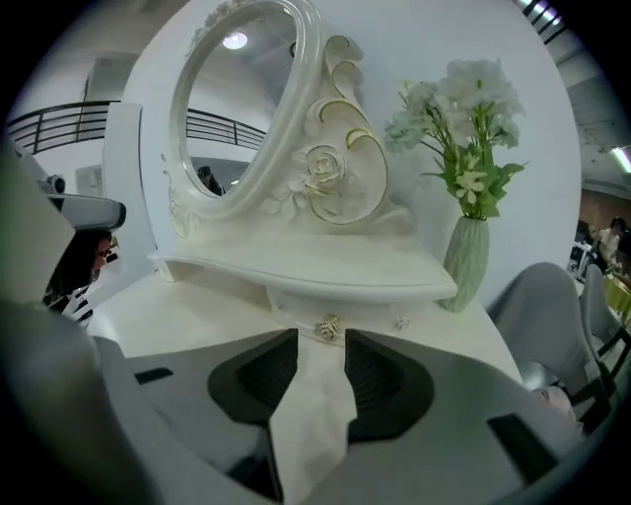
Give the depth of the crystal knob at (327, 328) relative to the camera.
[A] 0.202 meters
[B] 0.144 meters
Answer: [B]
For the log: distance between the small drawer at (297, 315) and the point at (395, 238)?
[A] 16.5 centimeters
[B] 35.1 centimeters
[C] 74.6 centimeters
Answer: [A]
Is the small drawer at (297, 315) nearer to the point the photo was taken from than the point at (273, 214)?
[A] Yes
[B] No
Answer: [A]
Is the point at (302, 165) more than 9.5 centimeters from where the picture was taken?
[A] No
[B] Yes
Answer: [B]
